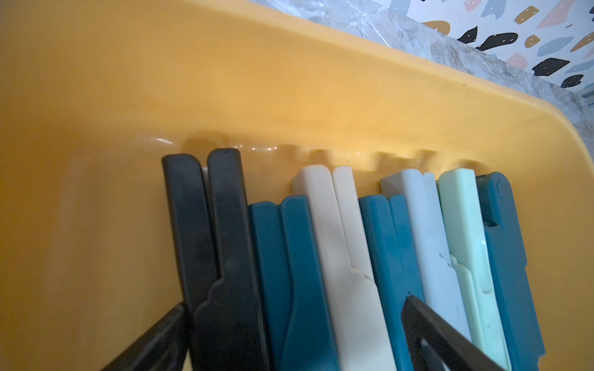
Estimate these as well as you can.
The distance from the camera to pixel (275,167) is 13.1 cm.
From the viewpoint of this photo, pixel (349,114) is 11.4 cm away.
The camera is separated from pixel (99,338) by 9.1 cm.
